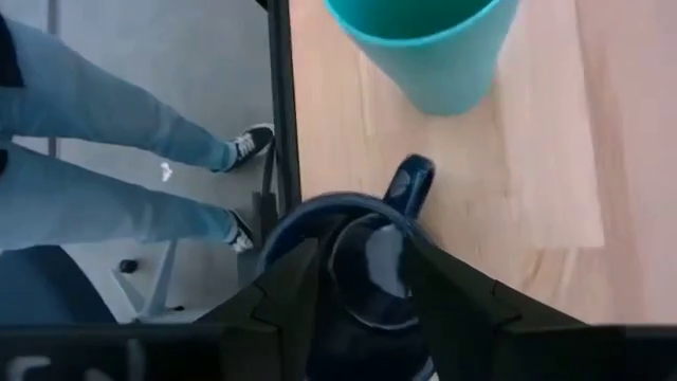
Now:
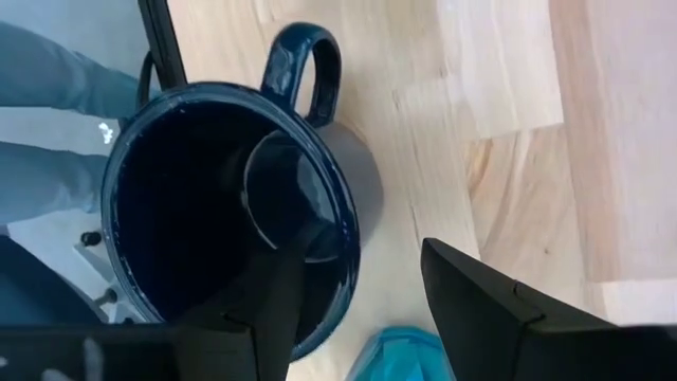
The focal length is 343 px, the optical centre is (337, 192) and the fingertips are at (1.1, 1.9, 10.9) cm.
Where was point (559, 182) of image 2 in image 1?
[599, 296]
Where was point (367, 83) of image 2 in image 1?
[446, 193]
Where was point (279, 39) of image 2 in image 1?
[403, 166]
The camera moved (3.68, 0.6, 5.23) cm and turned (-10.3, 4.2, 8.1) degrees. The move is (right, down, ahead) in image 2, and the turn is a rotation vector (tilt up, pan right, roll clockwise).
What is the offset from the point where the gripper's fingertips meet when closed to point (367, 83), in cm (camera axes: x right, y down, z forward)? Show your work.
Same point in image 1: (446, 193)
Lens distortion: small
With the camera's turn undone = (446, 193) rotated by (10.3, -4.2, -8.1) degrees = (415, 118)
Shift in x = 415 - 367 = 48 px
Pixels from centre = 415 - 337 = 78 px
Depth = (focal length * move right - pixels from centre * move ahead) / shift = (343 * 3.68 - 78 * 5.23) / 48 = (1262.24 - 407.94) / 48 = 854.3 / 48 = 17.8 cm
Right of the camera = (x - centre x) * depth / focal length = (367 - 337) * 17.8 / 343 = 1.6 cm
Down from the camera = (y - centre y) * depth / focal length = (83 - 192) * 17.8 / 343 = -5.7 cm
Offset = (right, down, depth) - fingertips = (1.6, -5.7, 17.8) - (1.1, 1.9, 10.9) = (0.5, -7.6, 6.9) cm
Between the fingers? no
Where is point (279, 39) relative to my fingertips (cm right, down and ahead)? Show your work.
Same point in image 1: (403, 166)
Lens distortion: small
With the camera's turn undone = (403, 166) rotated by (10.3, -4.2, -8.1) degrees = (370, 96)
Shift in x = 370 - 279 = 91 px
Pixels from centre = 370 - 337 = 33 px
Depth = (focal length * move right - pixels from centre * move ahead) / shift = (343 * 3.68 - 33 * 5.23) / 91 = (1262.24 - 172.59) / 91 = 1089.65 / 91 = 12.0 cm
Right of the camera = (x - centre x) * depth / focal length = (279 - 337) * 12.0 / 343 = -2.0 cm
Down from the camera = (y - centre y) * depth / focal length = (39 - 192) * 12.0 / 343 = -5.4 cm
Offset = (right, down, depth) - fingertips = (-2.0, -5.4, 12.0) - (1.1, 1.9, 10.9) = (-3.1, -7.3, 1.1) cm
Between the fingers? no
